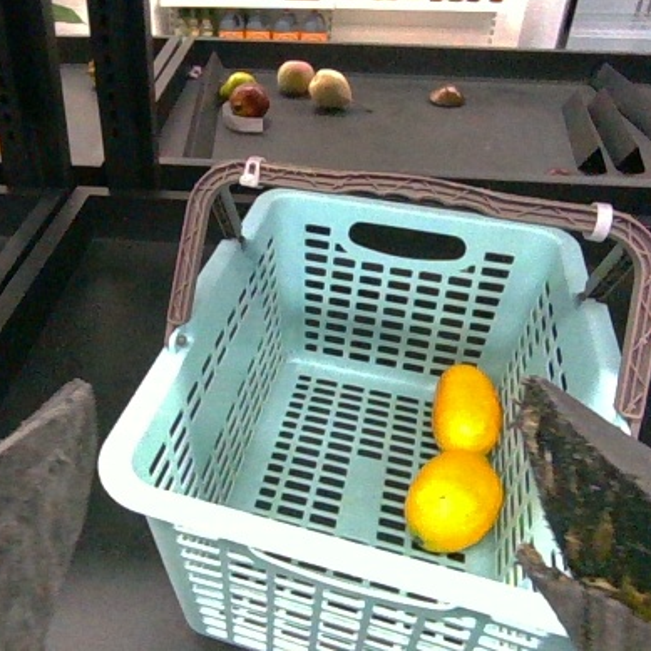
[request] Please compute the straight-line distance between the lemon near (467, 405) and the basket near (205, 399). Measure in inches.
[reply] 9.6 in
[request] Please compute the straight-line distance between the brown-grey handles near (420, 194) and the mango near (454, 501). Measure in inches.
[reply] 10.0 in
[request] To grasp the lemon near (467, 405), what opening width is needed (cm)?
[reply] 5.7 cm
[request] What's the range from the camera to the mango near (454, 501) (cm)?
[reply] 50.8 cm
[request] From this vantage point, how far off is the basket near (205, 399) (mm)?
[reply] 485 mm
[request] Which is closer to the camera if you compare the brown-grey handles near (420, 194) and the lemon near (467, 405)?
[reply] the brown-grey handles
